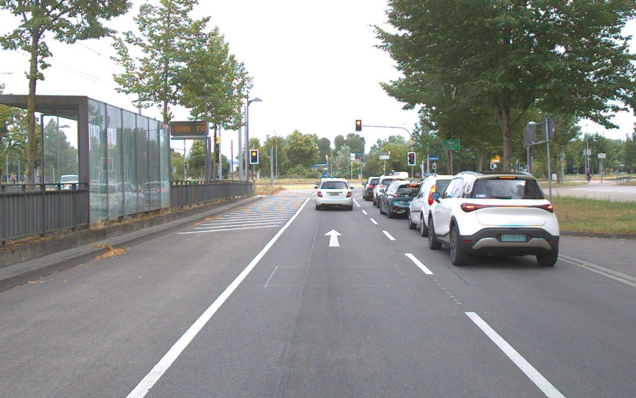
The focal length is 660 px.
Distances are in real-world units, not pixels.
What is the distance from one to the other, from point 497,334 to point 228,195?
91.5 ft

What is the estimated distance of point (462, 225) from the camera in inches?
446

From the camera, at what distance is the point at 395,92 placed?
104 ft

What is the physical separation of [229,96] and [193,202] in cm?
847

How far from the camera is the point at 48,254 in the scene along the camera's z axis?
466 inches

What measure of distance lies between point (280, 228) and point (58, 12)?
885 centimetres

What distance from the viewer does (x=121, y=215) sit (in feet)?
54.1

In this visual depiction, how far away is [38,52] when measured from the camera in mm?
12338

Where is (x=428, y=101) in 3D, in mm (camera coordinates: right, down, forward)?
(5138, -4324, 30365)

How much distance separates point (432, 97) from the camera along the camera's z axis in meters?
30.5

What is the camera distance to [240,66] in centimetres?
3242

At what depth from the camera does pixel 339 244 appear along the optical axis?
49.8ft

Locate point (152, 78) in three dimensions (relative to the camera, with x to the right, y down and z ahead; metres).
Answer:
(-5.92, -4.10, 23.66)

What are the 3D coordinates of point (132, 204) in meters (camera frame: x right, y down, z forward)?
(-4.86, 0.13, 17.48)

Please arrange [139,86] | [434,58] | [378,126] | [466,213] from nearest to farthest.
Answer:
1. [466,213]
2. [139,86]
3. [434,58]
4. [378,126]

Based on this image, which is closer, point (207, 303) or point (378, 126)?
point (207, 303)

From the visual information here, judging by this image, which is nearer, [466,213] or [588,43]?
[466,213]

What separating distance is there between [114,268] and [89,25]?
5.92 m

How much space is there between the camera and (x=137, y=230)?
17119mm

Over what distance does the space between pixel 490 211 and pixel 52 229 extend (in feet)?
26.1

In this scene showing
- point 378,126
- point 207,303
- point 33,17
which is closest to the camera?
point 207,303

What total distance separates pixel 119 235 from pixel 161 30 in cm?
843

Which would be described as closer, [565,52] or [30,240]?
[30,240]
